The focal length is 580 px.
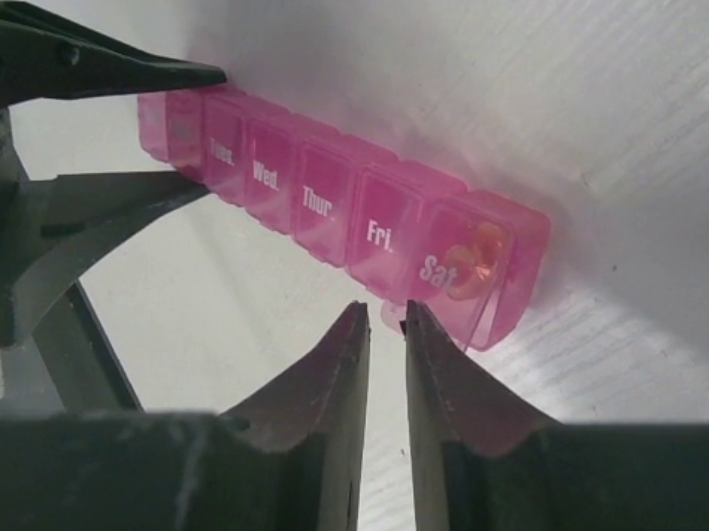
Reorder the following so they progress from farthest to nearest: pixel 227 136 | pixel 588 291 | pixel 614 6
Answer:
pixel 227 136
pixel 588 291
pixel 614 6

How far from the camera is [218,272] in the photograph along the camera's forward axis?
300 mm

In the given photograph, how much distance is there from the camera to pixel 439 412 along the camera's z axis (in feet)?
0.262

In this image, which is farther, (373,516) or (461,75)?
(373,516)

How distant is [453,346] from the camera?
109 millimetres

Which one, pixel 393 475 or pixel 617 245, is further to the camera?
pixel 393 475

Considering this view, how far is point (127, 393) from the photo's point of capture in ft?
1.470

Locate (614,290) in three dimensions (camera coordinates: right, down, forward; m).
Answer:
(0.068, 0.006, 0.149)

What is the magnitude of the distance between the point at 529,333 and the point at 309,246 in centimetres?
7.9

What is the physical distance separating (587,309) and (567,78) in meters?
0.062

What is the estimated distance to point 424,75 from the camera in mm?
175

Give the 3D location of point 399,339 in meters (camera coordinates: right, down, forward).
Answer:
(0.017, 0.027, 0.215)

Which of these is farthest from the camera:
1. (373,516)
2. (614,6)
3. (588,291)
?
(373,516)

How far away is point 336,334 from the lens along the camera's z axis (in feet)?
0.386

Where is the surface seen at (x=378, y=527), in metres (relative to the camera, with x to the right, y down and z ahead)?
(0.011, 0.114, 0.255)

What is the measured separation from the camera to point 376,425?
0.238 metres

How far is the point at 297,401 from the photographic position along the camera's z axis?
85 mm

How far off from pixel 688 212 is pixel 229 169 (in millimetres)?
161

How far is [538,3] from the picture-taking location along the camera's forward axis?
14.3cm

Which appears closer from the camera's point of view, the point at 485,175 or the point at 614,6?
the point at 614,6

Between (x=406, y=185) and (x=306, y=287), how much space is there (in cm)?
9.6

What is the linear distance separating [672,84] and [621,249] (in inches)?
1.65

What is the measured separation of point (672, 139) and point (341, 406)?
101 mm
